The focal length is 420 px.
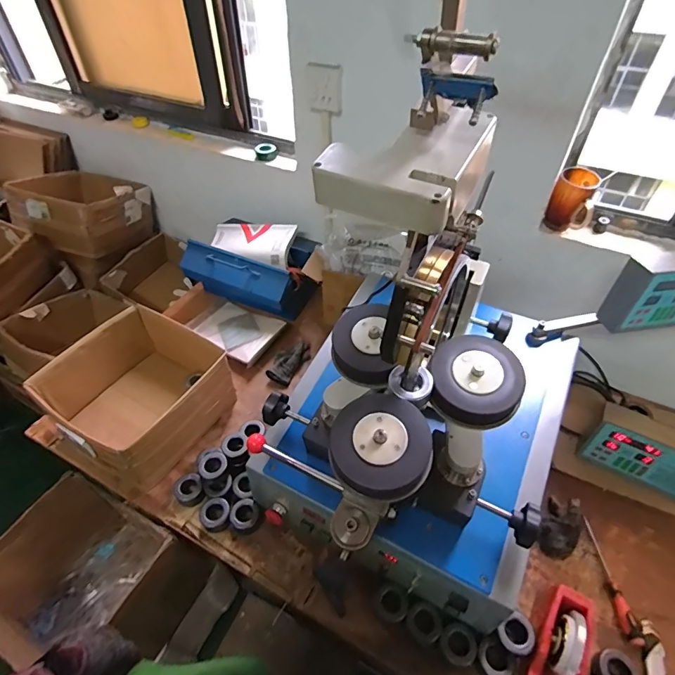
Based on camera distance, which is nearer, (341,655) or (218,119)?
(341,655)

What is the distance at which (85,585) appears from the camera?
3.223 feet

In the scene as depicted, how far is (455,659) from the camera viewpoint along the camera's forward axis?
0.696m

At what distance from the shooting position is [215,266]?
1184 millimetres

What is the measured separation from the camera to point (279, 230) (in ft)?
4.002

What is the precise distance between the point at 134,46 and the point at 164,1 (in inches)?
7.27

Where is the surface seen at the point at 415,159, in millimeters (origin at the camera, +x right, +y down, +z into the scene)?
(61, -140, 327)

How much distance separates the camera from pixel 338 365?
64.8 cm

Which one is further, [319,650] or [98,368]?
[319,650]

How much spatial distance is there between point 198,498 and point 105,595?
0.354 metres

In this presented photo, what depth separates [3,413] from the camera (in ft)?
5.532

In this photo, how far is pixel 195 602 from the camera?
3.536 feet

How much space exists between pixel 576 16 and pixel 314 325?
0.881 m

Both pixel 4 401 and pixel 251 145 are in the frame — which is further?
pixel 4 401

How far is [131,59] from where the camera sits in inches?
54.47

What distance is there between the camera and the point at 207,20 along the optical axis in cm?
116.4

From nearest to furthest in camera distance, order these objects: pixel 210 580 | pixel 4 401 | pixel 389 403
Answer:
pixel 389 403 → pixel 210 580 → pixel 4 401

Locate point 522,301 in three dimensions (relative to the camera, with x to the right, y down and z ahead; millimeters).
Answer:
(445, -86, 1007)

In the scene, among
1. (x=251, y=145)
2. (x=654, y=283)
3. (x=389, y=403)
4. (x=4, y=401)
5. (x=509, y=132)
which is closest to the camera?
(x=389, y=403)

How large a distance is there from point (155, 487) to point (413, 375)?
2.161 ft

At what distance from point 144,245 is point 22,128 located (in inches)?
25.80

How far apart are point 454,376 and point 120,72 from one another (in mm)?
1548

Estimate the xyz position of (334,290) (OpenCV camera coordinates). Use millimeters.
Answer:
(-8, -123, 1094)
